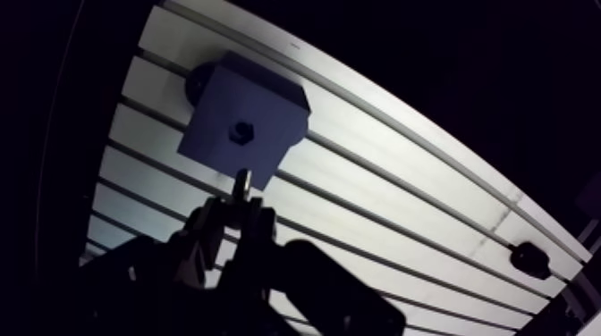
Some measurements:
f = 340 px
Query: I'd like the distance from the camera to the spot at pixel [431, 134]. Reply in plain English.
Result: Roughly 33.0 centimeters.
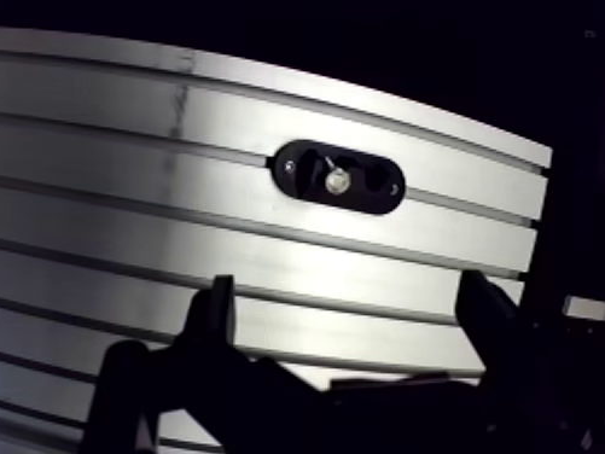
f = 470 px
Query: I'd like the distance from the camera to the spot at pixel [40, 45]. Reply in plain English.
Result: Roughly 29.8 centimeters.
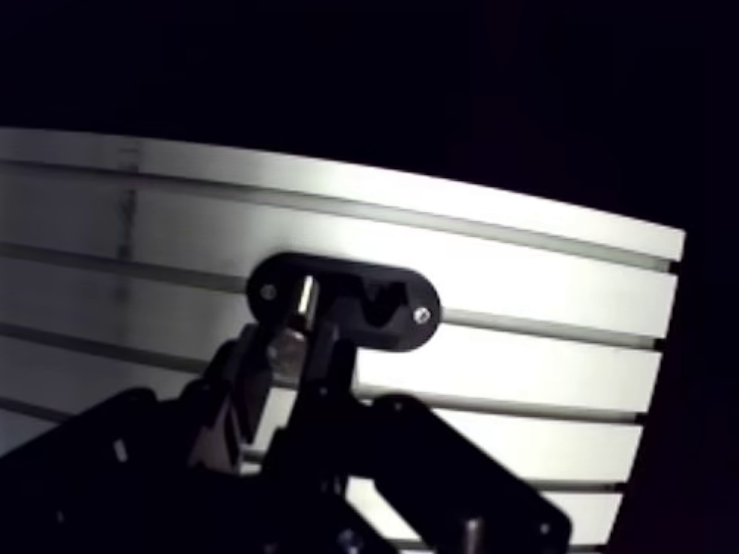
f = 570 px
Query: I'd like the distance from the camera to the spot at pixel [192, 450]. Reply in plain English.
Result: Roughly 10.6 centimeters.
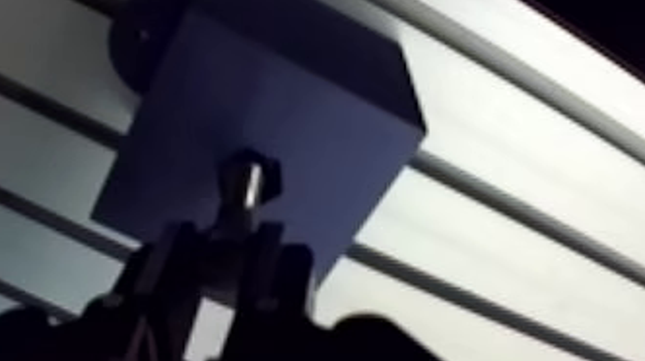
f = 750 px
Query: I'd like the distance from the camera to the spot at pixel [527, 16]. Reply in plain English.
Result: Roughly 26.1 centimeters.
